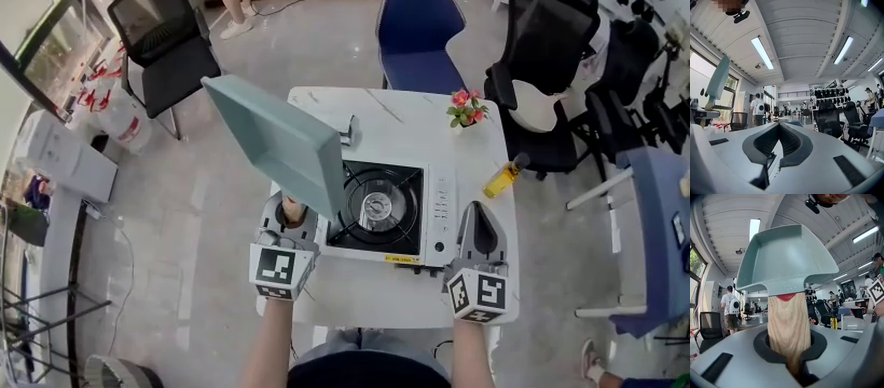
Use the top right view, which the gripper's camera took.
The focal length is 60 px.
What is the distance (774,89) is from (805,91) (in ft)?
8.607

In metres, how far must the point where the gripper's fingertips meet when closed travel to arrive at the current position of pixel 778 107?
4.630

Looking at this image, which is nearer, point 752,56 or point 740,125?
point 740,125

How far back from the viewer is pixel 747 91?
2.617m

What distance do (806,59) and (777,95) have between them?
356.9 centimetres

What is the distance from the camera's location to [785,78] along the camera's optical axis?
333.3cm

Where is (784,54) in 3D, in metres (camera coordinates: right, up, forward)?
(-0.036, 1.509, 1.727)

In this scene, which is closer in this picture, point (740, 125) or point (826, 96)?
point (740, 125)

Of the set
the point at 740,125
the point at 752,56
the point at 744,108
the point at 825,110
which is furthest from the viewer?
the point at 744,108

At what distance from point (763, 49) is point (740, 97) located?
2.079 metres

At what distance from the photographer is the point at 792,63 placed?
222.0 cm

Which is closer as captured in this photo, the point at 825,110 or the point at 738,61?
the point at 825,110

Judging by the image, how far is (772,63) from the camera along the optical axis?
2.108 m

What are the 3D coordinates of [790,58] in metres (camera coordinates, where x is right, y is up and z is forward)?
(0.155, 1.470, 1.932)

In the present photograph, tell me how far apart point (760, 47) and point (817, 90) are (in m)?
2.584

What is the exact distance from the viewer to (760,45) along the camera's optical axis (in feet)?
3.273

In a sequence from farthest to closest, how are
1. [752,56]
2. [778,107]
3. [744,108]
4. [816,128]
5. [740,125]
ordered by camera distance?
[778,107]
[816,128]
[744,108]
[752,56]
[740,125]

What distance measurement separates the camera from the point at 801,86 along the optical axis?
15.918ft

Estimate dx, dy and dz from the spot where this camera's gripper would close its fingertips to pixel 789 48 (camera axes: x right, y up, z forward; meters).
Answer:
(0.146, 1.622, 1.401)

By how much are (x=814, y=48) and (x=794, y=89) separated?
11.373ft

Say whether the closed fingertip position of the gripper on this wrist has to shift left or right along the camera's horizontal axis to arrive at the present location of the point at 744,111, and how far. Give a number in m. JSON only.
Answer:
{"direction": "left", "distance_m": 1.659}

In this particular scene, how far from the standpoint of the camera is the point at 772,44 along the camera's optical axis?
115.6 centimetres

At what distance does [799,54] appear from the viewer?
1772 millimetres

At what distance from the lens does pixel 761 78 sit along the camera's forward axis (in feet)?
10.440

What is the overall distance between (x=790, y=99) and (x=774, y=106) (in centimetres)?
142.3

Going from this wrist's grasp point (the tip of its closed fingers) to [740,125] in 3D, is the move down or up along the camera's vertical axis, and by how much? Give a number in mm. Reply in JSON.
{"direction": "down", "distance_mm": 739}

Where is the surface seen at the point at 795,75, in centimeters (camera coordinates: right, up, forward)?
(51.6, 121.6, 310.1)
